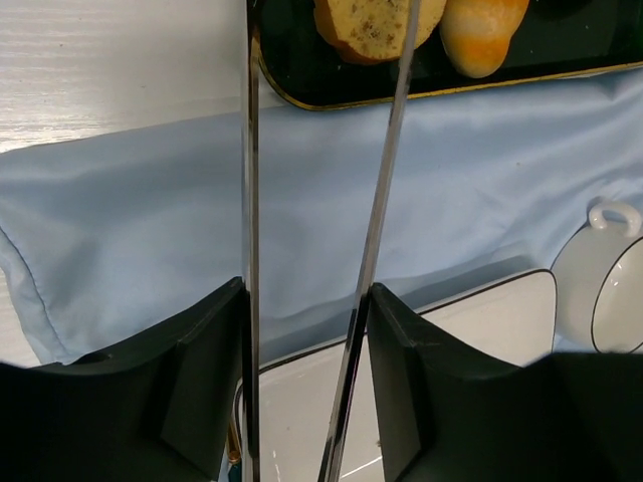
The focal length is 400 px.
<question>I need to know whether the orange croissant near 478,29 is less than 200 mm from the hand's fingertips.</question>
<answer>yes</answer>
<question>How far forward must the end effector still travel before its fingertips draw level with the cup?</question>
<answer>87 mm.</answer>
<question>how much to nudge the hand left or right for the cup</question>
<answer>208 mm right, more or less.</answer>
